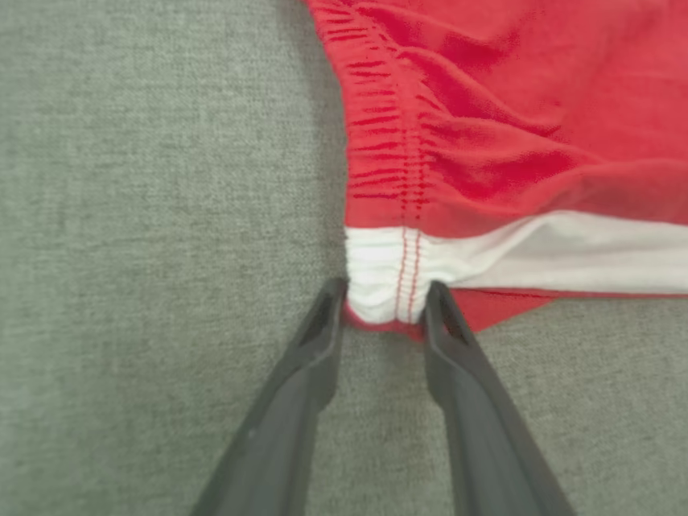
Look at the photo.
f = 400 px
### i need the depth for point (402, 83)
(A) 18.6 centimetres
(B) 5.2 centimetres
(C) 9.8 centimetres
(C)

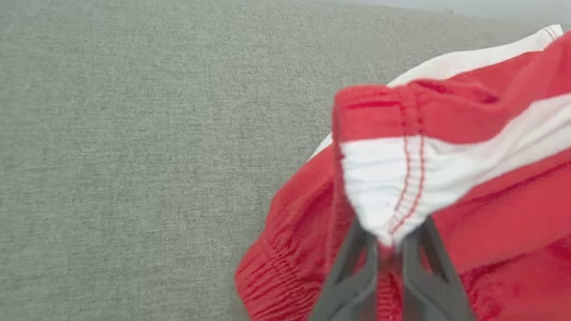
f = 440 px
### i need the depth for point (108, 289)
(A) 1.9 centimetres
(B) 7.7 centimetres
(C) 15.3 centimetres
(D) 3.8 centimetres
(C)

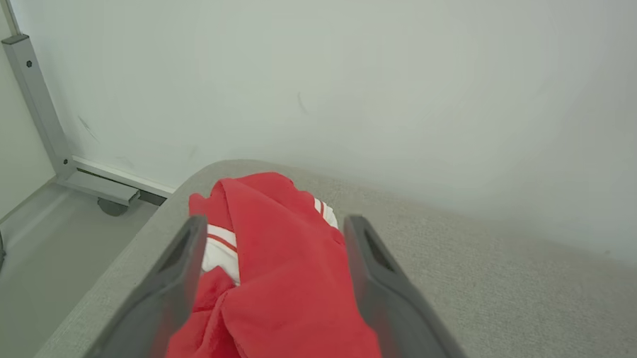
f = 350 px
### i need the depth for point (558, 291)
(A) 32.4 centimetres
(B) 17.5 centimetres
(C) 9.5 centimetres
(A)

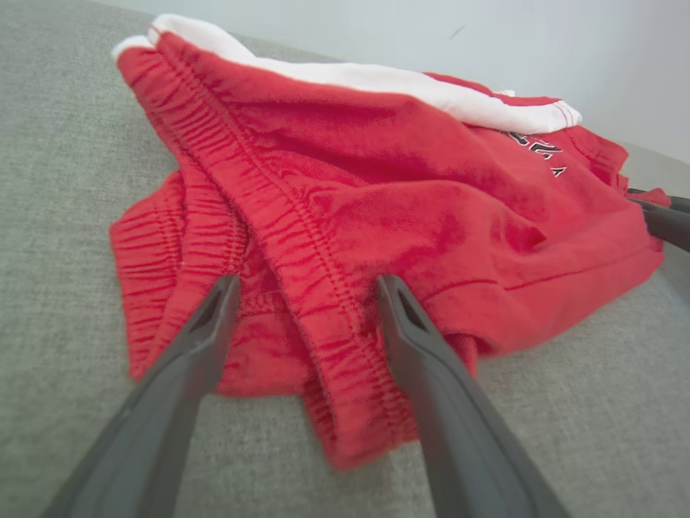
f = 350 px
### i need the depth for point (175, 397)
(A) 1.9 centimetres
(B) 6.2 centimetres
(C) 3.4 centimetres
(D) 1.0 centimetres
(B)

